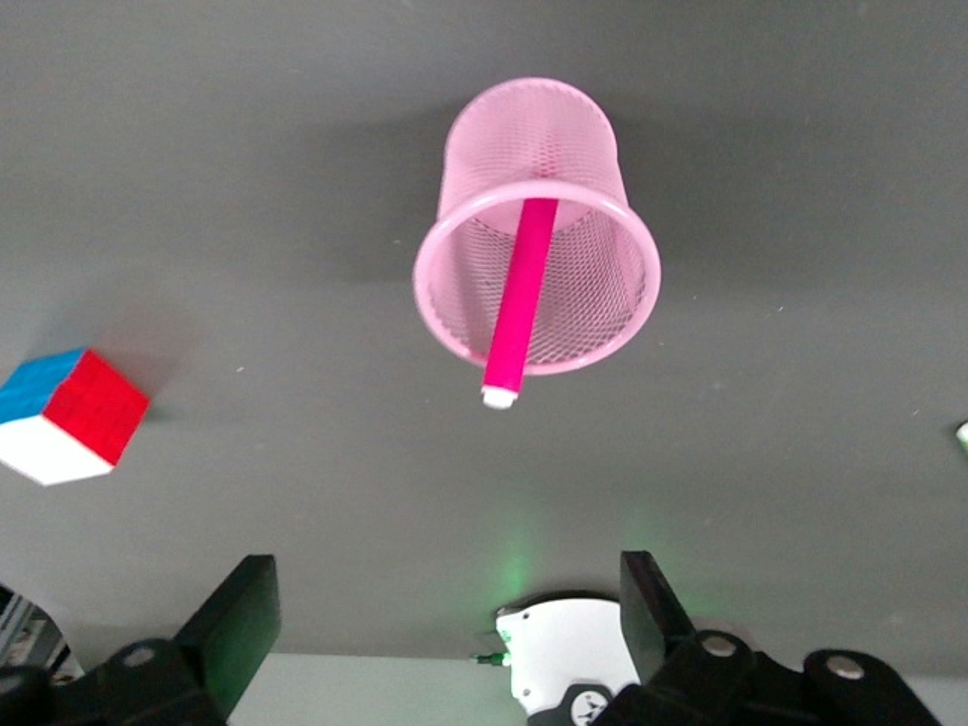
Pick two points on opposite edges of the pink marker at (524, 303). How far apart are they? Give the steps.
Actual span: about 1.4 cm
Endpoints: (502, 299), (537, 306)
Span in the image = sqrt((537 - 502)^2 + (306 - 299)^2) = 36 px
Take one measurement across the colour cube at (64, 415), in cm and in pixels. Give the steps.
Actual span: about 9.1 cm
Endpoints: (30, 477), (98, 355)
Span in the image = sqrt((98 - 30)^2 + (477 - 355)^2) = 140 px
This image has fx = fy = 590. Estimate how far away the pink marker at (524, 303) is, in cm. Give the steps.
Depth = focal length * actual span / span in the image = 590 * 1.4 / 36 = 22.9 cm
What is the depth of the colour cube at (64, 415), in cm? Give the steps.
Depth = focal length * actual span / span in the image = 590 * 9.1 / 140 = 38.4 cm
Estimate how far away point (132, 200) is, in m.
0.31
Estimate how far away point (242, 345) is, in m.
0.38
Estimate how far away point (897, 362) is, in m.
0.38
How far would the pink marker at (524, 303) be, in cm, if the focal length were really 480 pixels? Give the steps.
Depth = focal length * actual span / span in the image = 480 * 1.4 / 36 = 18.7 cm
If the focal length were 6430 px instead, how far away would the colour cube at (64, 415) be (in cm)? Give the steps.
Depth = focal length * actual span / span in the image = 6430 * 9.1 / 140 = 417.9 cm
